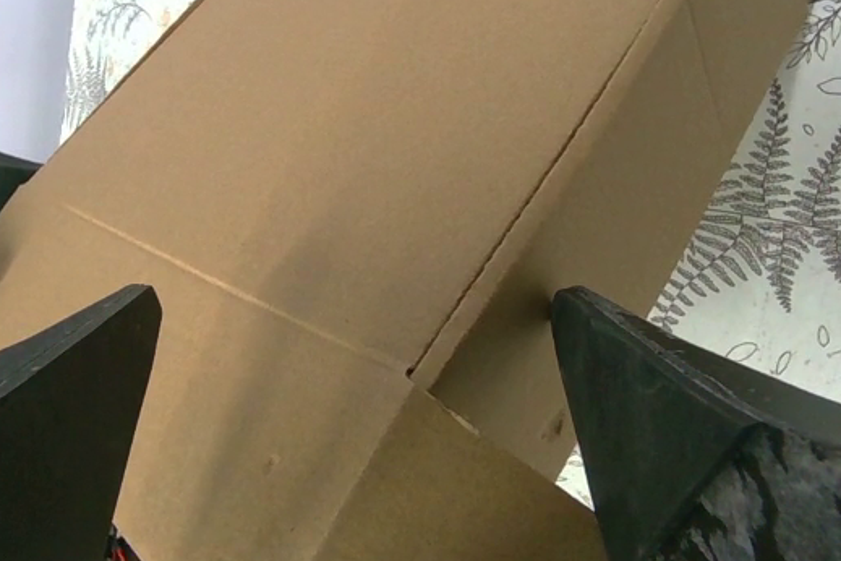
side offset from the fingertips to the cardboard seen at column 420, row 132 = 1.6 centimetres to the right
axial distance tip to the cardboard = 4.7 centimetres
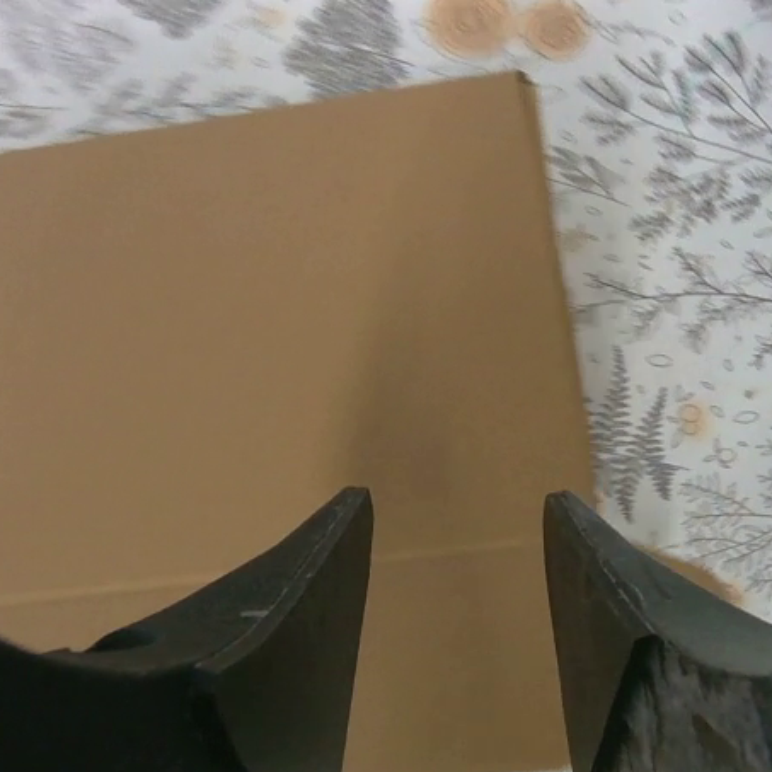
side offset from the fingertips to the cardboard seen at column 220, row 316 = 7.9 centimetres to the left
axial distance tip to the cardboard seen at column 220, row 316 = 10.2 centimetres
